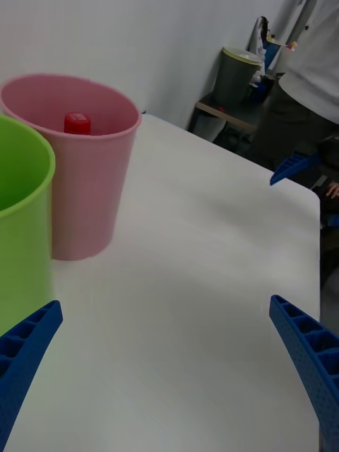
is the green bin at column 236, row 71 narrow enough for a gripper opening of 38 centimeters?
A: No B: Yes
Answer: B: Yes
To get to the green bin at column 236, row 71, which way along the depth axis does the pink bin at column 88, row 181 move, closer to the camera or farther from it?
A: closer B: farther
Answer: B: farther
Choose right or left: where is the green bin at column 236, row 71 relative to the pink bin at column 88, row 181 in the photo?
A: left B: right
Answer: B: right
Measured from the pink bin at column 88, row 181, is the green bin at column 236, row 71 up or down in the camera frame?
A: up B: down
Answer: A: up
